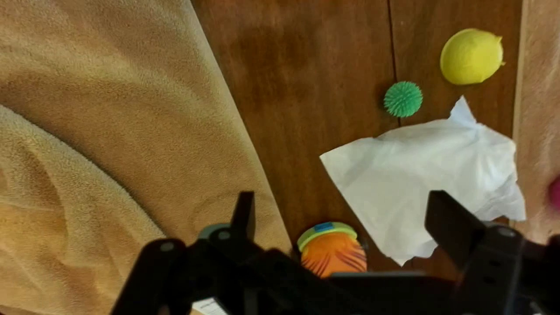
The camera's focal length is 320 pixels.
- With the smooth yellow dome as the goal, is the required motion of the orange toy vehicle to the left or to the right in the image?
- Right.
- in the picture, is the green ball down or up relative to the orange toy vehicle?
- Up.
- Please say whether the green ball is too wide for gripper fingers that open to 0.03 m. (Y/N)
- Y.
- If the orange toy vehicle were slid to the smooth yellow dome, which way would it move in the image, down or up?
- Up.
